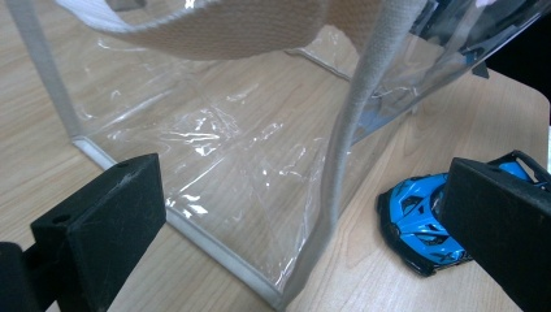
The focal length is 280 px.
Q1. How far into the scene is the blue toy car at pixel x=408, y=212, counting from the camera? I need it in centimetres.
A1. The z-distance from the camera to the blue toy car at pixel x=408, y=212 is 20.5 cm.

